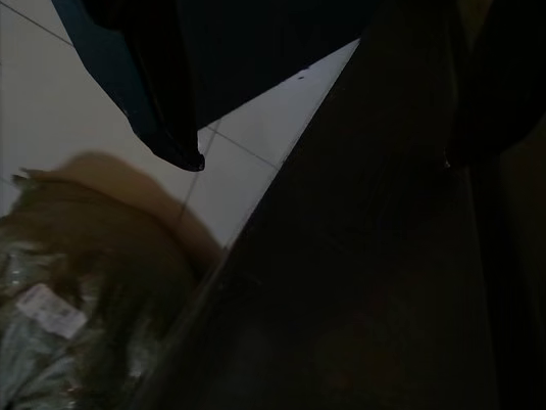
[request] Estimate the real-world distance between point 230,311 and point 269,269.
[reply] about 1.2 centimeters
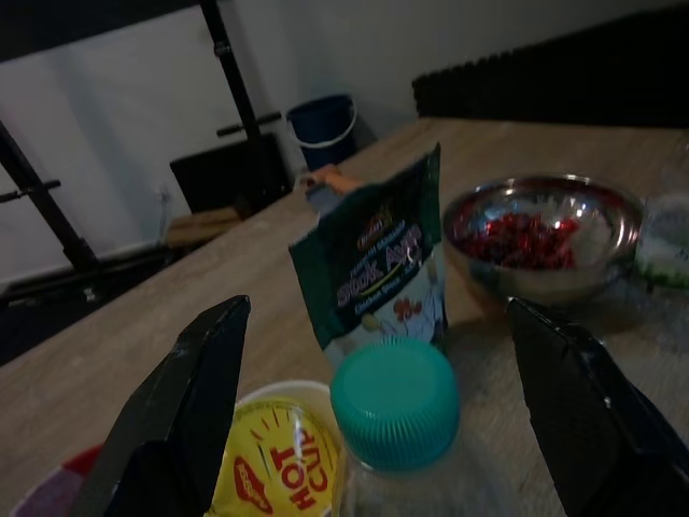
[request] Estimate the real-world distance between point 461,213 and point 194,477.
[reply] about 40.4 centimeters
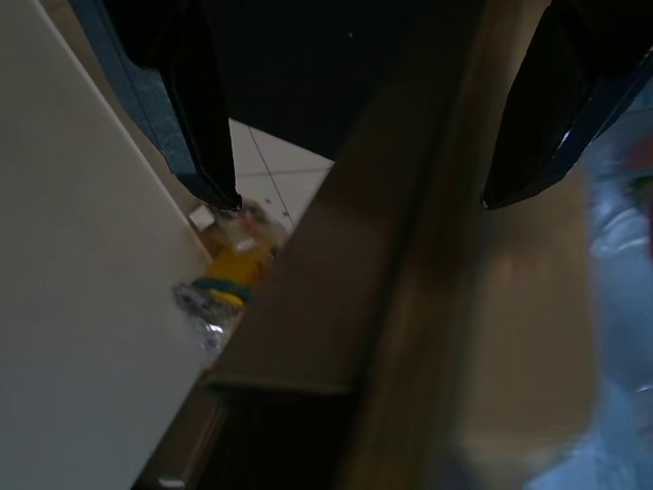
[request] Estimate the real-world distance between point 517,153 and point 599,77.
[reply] about 2.7 centimeters
